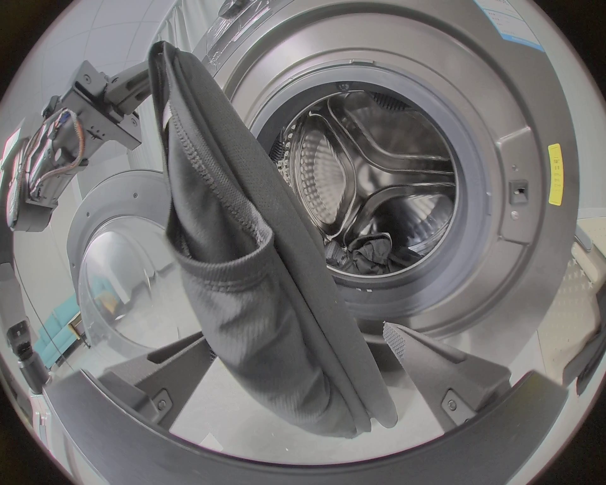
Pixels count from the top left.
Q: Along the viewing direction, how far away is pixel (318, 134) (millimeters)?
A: 420 mm
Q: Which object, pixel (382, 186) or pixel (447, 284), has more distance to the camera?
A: pixel (382, 186)
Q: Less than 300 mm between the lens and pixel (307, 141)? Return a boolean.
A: false
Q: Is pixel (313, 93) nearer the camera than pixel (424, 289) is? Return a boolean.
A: true
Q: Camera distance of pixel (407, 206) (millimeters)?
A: 396 mm
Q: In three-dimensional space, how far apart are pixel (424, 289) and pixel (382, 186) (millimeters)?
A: 306 mm
